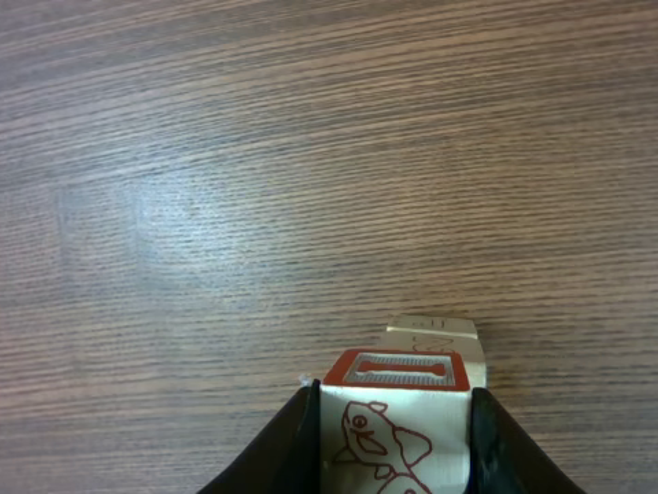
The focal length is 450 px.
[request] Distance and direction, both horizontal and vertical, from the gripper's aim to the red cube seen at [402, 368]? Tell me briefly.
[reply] Go 0.2 centimeters to the right and 0.6 centimeters up.
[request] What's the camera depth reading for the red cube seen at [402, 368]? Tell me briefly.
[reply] Approximately 9.8 centimeters.
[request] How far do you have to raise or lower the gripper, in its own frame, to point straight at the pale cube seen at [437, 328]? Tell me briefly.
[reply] It's 2.1 centimeters down in the gripper's frame.
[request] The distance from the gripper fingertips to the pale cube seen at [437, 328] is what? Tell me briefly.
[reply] Looks like 6.6 centimeters.
